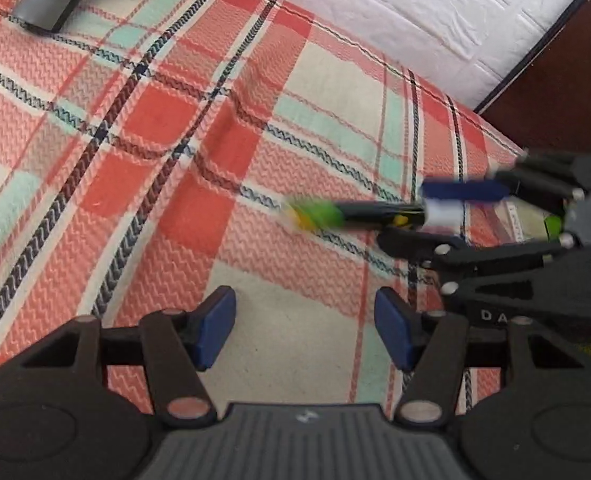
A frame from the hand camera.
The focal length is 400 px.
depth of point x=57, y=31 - 7 in
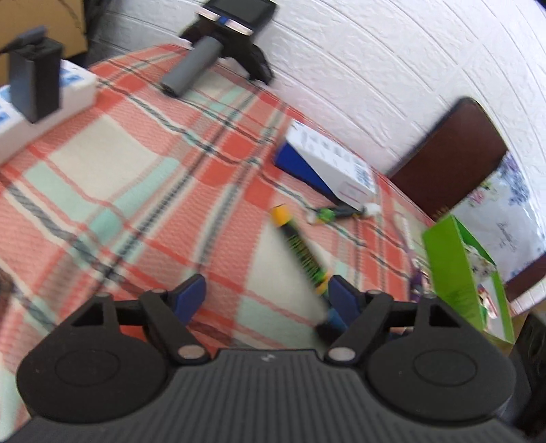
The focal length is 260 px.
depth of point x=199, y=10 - 9 in
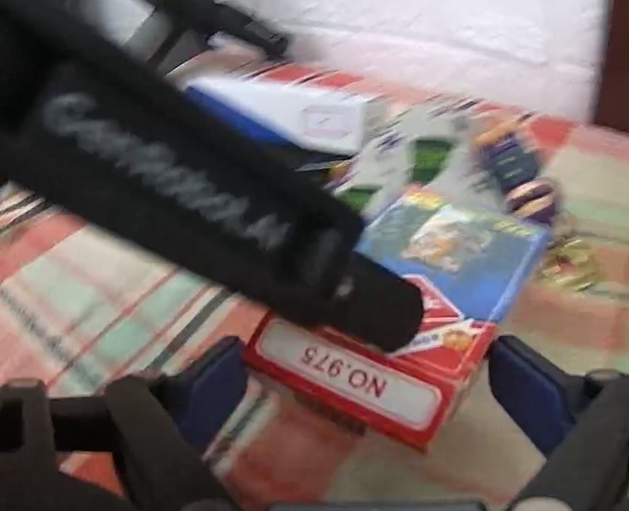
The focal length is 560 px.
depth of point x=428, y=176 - 10 in
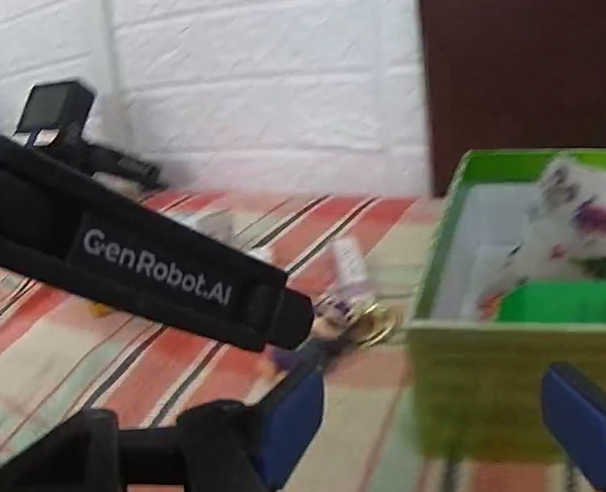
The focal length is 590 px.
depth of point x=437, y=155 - 20 in
